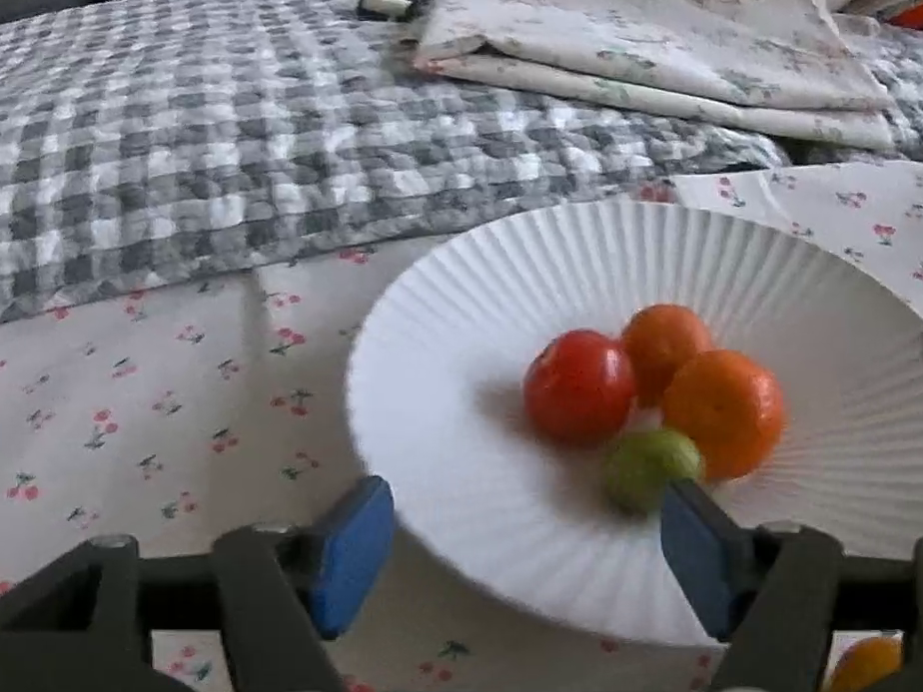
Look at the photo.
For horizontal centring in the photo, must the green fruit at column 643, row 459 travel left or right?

Left

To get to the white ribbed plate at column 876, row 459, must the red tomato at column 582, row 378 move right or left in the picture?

Right

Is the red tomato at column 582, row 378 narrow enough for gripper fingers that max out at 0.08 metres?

Yes

